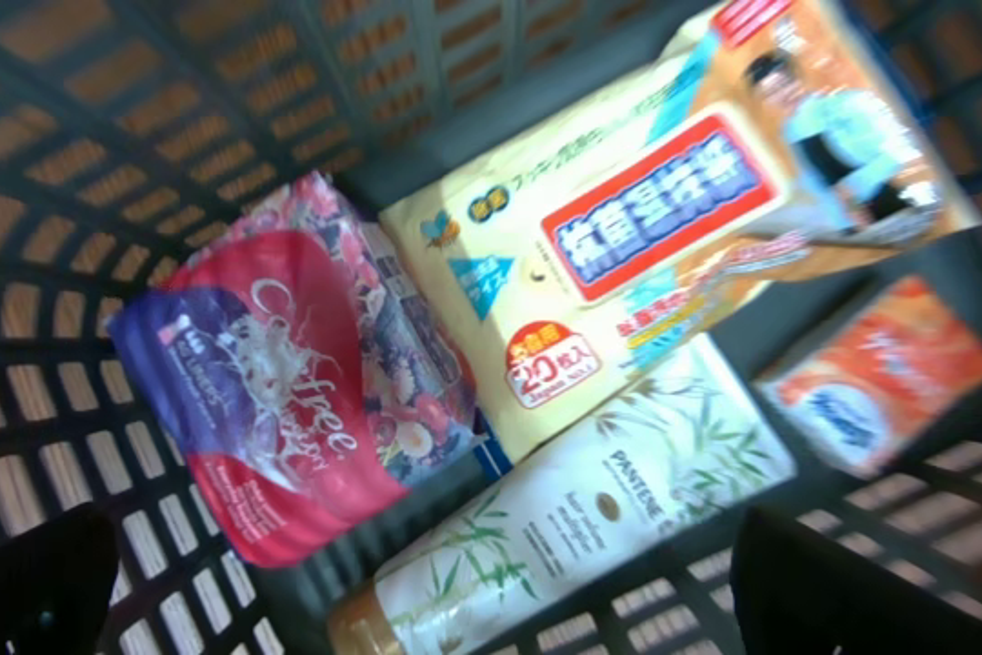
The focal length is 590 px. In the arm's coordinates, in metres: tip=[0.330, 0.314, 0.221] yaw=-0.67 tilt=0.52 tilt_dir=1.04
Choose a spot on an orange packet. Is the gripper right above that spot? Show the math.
Orange packet: pixel (862, 390)
Going straight down, the gripper lands at: (439, 436)
Gap right in the image ≈ 0.174 m
Gap up in the image ≈ 0.018 m
Image right, in the arm's axes = (cos(yaw), sin(yaw)) = (cos(-0.67), sin(-0.67)) = (0.784, -0.621)
Image up, in the arm's axes = (-sin(yaw), cos(yaw)) = (0.621, 0.784)
Move = gap right × image right + gap up × image up = 0.174 × (0.784, -0.621) + 0.018 × (0.621, 0.784) = (0.148, -0.094) m
Target = tip + move = (0.330, 0.314) + (0.148, -0.094) = (0.478, 0.220) m
Distance to move = √(0.148² + (-0.094)²) = 0.175 m
Lined up (within 0.02 m)? 0.175 ≥ 0.02, so no
